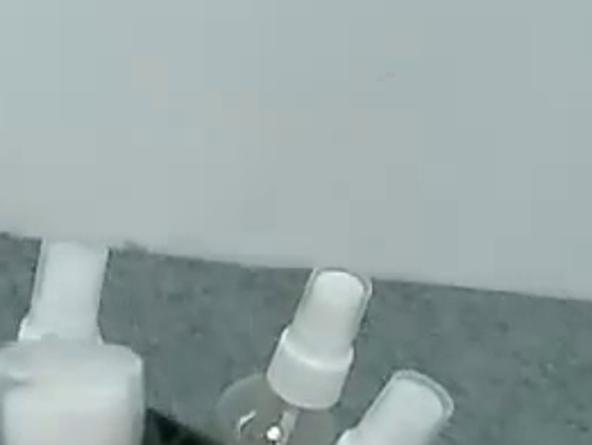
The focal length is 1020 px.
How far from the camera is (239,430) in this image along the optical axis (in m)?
0.372

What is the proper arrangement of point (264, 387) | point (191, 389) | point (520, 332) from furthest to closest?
point (520, 332), point (191, 389), point (264, 387)

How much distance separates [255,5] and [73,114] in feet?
0.357

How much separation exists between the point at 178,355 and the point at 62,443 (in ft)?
1.381

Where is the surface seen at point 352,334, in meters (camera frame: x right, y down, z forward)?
(0.018, 0.037, 0.342)

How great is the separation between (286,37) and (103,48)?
97 millimetres

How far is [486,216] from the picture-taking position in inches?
25.93

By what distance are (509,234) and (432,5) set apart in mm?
176

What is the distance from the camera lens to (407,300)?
62.4 cm

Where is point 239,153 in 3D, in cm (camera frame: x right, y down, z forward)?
(-3.2, -3.9, 58.1)

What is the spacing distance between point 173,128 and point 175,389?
0.474ft

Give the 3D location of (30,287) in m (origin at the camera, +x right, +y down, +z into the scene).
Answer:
(-0.143, 0.035, 0.542)

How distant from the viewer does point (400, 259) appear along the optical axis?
0.661 meters

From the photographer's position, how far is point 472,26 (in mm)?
577

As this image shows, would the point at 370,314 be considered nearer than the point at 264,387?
No

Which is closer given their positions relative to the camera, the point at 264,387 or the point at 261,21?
the point at 264,387

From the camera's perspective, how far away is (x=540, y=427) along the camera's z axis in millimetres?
563

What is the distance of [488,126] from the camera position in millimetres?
619

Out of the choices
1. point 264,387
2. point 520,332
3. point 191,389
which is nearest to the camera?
point 264,387

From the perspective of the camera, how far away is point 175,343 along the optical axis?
1.777 ft

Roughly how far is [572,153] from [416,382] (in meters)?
0.375

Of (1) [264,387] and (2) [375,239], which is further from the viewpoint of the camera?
(2) [375,239]

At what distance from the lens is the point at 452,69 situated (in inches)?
23.20
